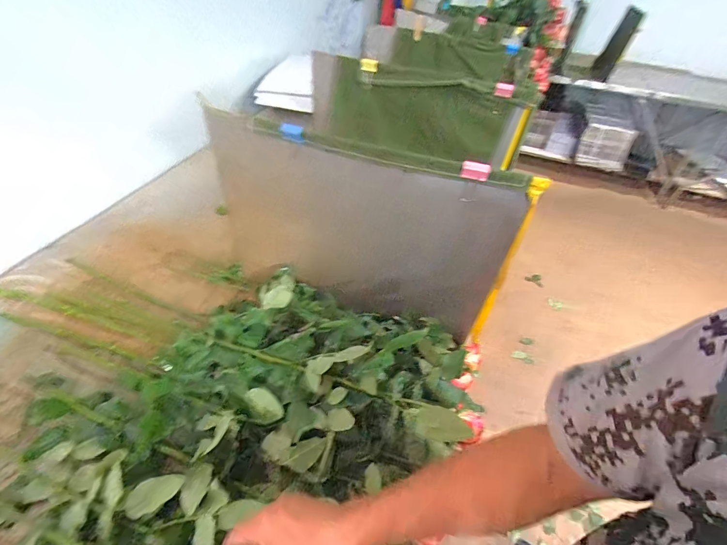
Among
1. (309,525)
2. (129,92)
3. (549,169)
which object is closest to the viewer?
(309,525)

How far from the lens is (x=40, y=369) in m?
0.635

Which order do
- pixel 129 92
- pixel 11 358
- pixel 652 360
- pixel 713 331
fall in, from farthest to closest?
pixel 129 92 → pixel 11 358 → pixel 652 360 → pixel 713 331

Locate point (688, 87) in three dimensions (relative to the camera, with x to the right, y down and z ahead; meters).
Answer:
(1.434, -0.819, 1.600)

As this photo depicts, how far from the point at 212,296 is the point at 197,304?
0.114 feet

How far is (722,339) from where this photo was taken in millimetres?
223

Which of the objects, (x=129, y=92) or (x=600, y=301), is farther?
(x=600, y=301)

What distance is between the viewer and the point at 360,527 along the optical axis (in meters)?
0.359

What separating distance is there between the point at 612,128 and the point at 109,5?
8.314 ft

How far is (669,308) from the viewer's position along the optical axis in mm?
2275

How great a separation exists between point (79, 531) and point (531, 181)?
2.391 ft

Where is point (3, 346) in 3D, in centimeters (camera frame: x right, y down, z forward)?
(-64.9, 13.3, 65.4)

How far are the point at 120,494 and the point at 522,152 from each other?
2380mm

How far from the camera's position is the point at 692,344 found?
0.245 metres

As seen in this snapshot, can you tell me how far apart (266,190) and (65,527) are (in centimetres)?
55.0

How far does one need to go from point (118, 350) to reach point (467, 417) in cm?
61.7

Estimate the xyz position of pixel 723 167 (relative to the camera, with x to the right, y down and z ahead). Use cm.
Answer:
(193.2, -56.6, 194.4)

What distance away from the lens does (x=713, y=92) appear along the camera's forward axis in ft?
5.140

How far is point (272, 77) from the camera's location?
1.386 m

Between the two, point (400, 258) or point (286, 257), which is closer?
point (400, 258)

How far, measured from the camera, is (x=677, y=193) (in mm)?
2118

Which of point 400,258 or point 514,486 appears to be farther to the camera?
point 400,258

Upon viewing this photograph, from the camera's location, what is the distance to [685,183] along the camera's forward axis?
2.071 metres
